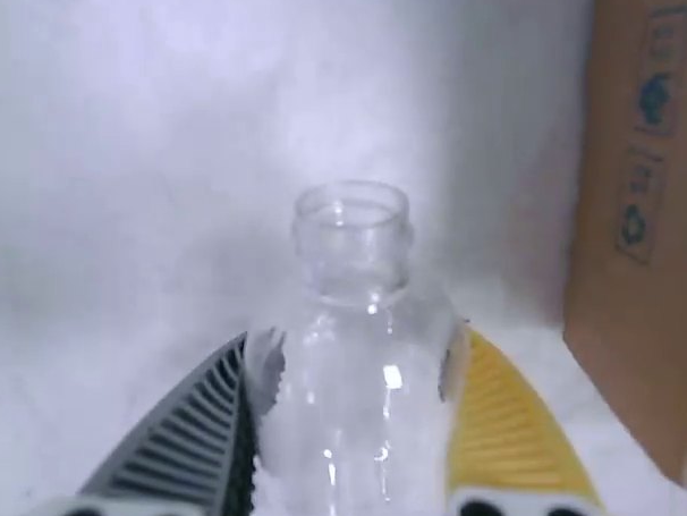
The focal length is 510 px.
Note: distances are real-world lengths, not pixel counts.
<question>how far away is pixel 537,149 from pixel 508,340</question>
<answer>roughly 5 cm</answer>
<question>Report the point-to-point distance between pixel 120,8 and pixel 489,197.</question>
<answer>approx 9 cm</answer>
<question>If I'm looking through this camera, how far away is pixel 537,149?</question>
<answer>It's about 12 cm away.</answer>
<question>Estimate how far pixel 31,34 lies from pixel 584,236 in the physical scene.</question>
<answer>Roughly 13 cm.</answer>
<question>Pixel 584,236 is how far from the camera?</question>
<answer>12 cm, roughly.</answer>
